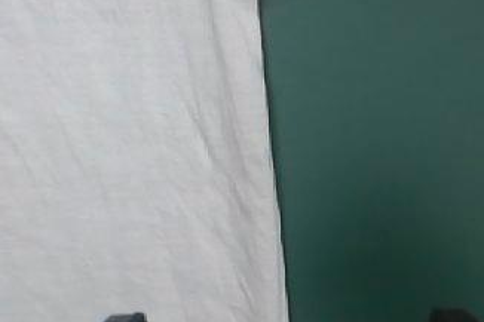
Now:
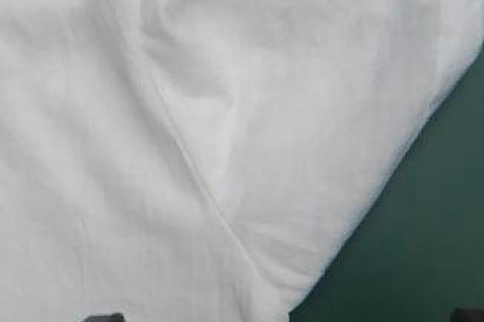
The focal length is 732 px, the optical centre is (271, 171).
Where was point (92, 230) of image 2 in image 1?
out of view
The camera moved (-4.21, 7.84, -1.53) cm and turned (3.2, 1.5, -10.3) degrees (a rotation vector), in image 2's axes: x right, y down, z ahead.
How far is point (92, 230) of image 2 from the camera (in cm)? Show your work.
Same point in image 1: out of view, so can't triangulate
Estimated depth ≈ 28.5 cm
